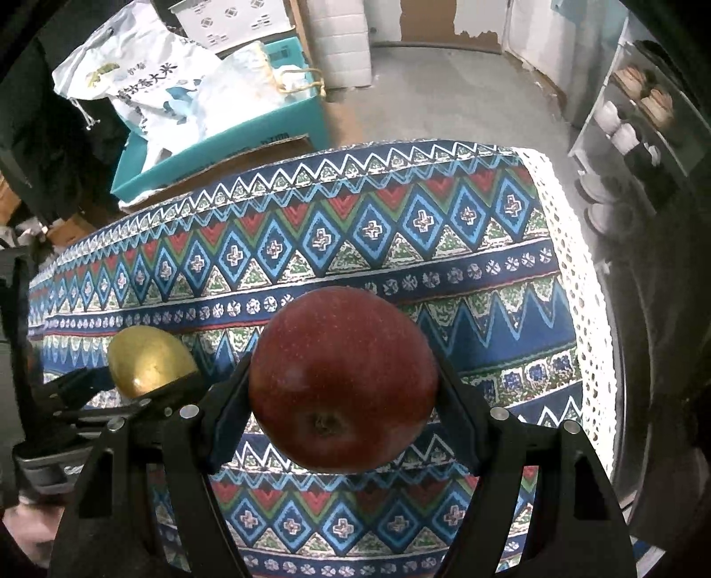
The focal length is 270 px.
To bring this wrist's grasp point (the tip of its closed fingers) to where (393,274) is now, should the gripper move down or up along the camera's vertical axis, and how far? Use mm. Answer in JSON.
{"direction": "up", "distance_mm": 45}

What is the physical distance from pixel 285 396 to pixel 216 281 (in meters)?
0.154

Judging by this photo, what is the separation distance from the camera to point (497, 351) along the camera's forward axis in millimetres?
149

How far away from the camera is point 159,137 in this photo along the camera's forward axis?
1.038ft

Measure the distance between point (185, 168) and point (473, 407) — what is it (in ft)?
1.341

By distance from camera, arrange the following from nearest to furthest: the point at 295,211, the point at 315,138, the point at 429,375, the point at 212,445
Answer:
1. the point at 212,445
2. the point at 429,375
3. the point at 295,211
4. the point at 315,138

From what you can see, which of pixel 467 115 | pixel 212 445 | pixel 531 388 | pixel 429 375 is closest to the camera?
pixel 212 445

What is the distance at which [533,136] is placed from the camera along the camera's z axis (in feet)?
2.158

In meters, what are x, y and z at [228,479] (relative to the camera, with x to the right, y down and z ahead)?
(-0.085, 0.141, 0.152)

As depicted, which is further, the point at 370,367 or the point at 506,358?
the point at 506,358

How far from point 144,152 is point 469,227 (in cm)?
54.7

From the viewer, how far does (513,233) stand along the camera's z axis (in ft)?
0.537

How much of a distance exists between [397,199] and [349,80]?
911mm

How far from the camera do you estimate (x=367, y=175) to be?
190 millimetres

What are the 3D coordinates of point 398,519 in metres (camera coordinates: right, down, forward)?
(0.035, 0.150, 0.127)

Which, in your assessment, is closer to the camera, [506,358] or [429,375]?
[429,375]

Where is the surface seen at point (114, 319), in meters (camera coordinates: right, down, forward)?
(-0.233, 0.032, 0.205)

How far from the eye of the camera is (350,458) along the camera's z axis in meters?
0.079

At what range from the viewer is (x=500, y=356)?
5.79 inches

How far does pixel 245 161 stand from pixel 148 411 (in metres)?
0.341

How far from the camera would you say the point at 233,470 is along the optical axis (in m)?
0.155

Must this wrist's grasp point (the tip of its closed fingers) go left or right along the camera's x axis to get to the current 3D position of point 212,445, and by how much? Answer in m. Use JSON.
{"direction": "left", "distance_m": 0.038}

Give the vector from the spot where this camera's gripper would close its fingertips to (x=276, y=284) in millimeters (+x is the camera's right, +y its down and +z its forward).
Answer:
(-50, -39, 64)

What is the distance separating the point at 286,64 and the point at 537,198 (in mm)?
493

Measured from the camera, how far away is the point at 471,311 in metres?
0.162

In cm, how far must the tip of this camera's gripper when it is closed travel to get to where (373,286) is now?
6.7
